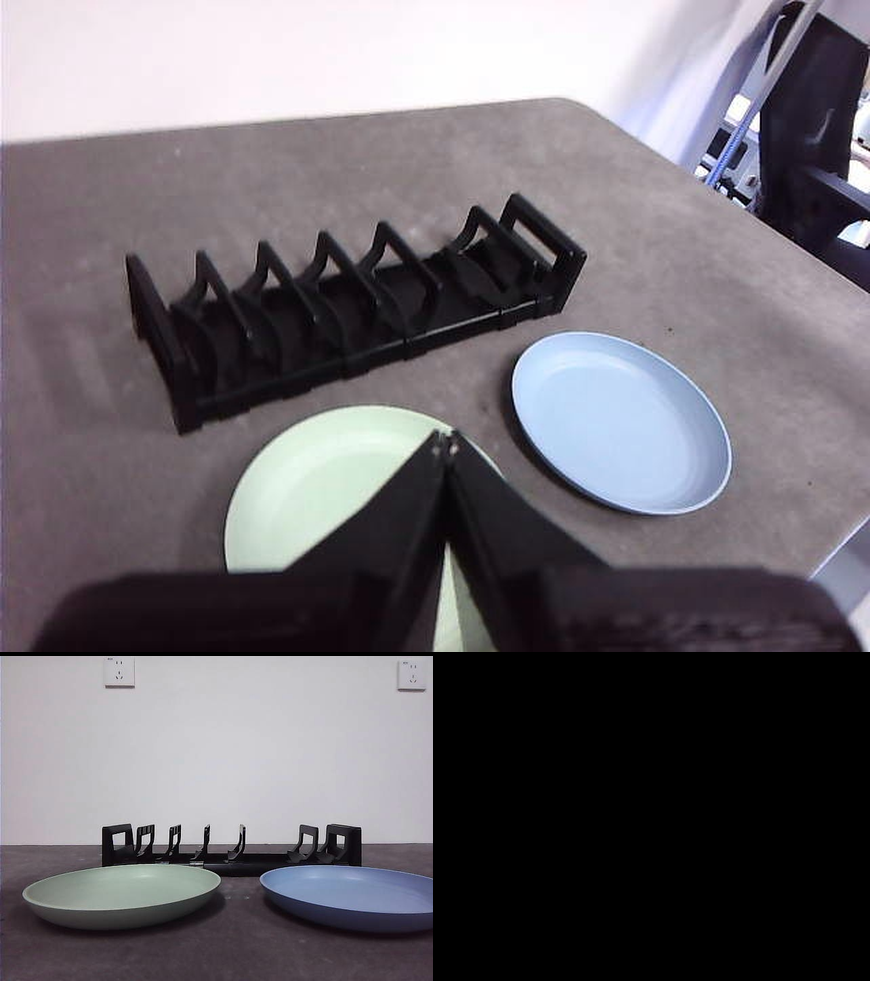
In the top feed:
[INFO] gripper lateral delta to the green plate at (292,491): 0.11 m to the left
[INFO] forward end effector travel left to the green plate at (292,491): 0.25 m
